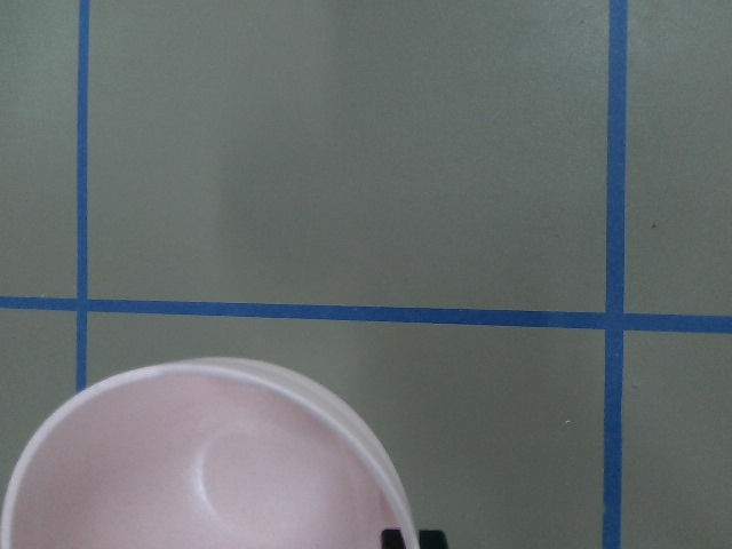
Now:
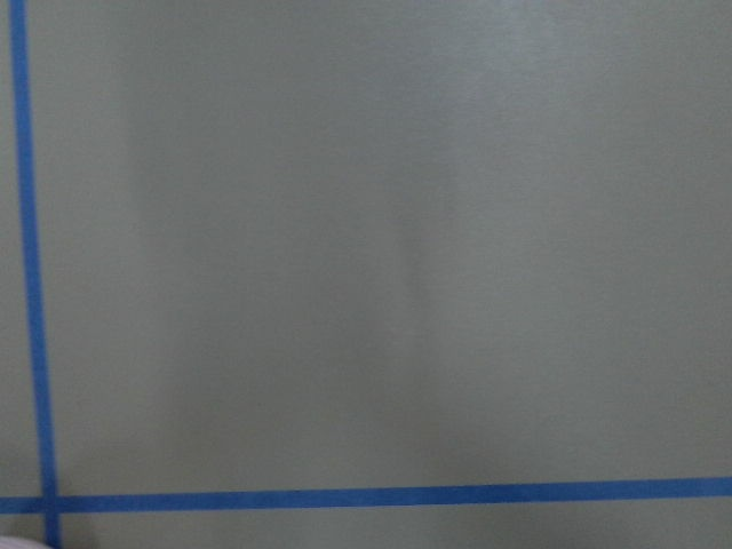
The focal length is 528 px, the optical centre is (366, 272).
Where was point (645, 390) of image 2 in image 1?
[488, 238]
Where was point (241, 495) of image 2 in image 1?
[193, 305]
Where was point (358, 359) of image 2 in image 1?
[281, 207]
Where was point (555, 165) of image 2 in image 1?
[432, 62]
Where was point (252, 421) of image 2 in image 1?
[205, 250]
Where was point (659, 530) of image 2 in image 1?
[491, 351]
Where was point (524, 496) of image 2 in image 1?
[390, 318]
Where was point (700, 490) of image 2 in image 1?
[526, 321]
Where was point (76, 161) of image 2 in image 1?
[109, 62]
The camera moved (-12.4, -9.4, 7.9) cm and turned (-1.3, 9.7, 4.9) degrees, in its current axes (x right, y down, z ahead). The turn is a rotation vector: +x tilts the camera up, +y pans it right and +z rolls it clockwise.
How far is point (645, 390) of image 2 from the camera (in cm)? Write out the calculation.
In image 1: (488, 238)
Lens distortion: small
Corrected for the turn = (488, 238) rotated by (1.3, -9.7, -4.9) degrees = (393, 221)
Parallax in x = 393 - 645 = -252 px
Pixels from centre = 393 - 366 = 27 px
Depth = (focal length * move right - pixels from centre * move ahead) / parallax = (528 * (-12.4) - 27 * 7.9) / (-252) = (-6547.2 - 213.3) / (-252) = -6760.5 / (-252) = 26.8 cm
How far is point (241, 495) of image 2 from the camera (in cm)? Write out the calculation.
In image 1: (193, 305)
Lens distortion: small
Corrected for the turn = (193, 305) rotated by (1.3, -9.7, -4.9) degrees = (91, 315)
Parallax in y = 315 - 495 = -180 px
Pixels from centre = 315 - 272 = 43 px
Depth = (focal length * move down - pixels from centre * move ahead) / parallax = (528 * (-9.4) - 43 * 7.9) / (-180) = (-4963.2 - 339.7) / (-180) = -5302.9 / (-180) = 29.5 cm
